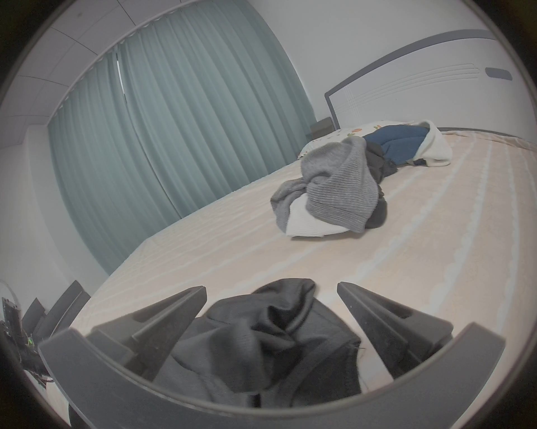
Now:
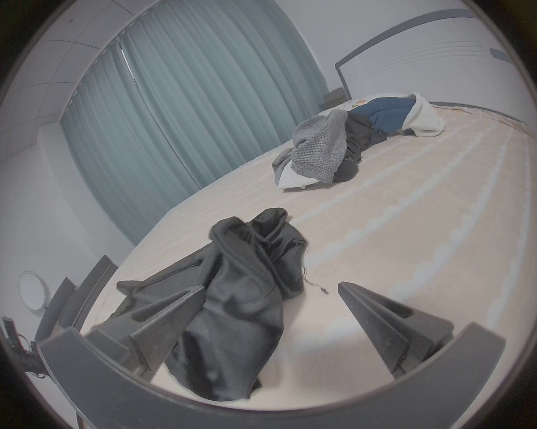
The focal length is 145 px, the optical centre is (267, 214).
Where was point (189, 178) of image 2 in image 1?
[169, 206]
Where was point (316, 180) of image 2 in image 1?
[345, 229]
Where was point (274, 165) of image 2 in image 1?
[273, 200]
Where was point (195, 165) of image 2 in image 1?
[176, 191]
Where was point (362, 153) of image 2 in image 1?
[382, 188]
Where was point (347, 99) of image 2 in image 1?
[335, 129]
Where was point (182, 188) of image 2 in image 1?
[161, 216]
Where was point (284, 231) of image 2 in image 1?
[320, 320]
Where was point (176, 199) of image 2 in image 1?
[154, 226]
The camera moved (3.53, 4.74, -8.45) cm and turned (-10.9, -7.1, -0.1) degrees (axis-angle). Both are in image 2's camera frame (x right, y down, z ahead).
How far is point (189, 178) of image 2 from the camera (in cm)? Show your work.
Match in image 1: (169, 206)
Lens distortion: too large to triangulate
Depth: about 143.4 cm
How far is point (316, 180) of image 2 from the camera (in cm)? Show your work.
Match in image 1: (345, 229)
Lens distortion: too large to triangulate
Depth: about 24.2 cm
